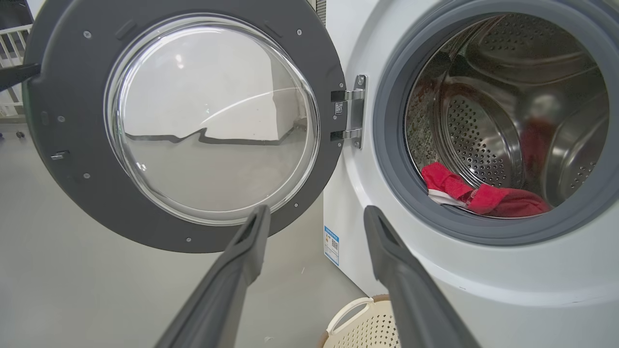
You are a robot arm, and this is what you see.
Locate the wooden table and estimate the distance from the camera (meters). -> I can't tell, because I don't see any wooden table.
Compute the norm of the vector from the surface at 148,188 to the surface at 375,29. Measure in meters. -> About 0.43 metres, straight-line.
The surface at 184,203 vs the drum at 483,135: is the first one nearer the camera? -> Yes
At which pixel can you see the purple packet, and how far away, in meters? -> The camera can't see the purple packet from here.
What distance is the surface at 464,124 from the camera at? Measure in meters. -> Estimated at 0.63 metres.
